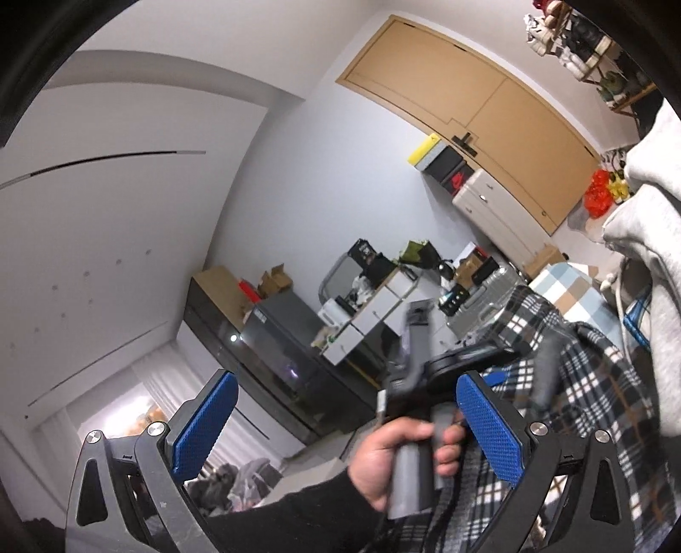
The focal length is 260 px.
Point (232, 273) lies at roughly two hundred seventy-eight centimetres from the camera.
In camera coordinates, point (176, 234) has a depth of two hundred thirteen centimetres.
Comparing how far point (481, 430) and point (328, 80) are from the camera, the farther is point (328, 80).
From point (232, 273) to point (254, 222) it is seventy-one centimetres.
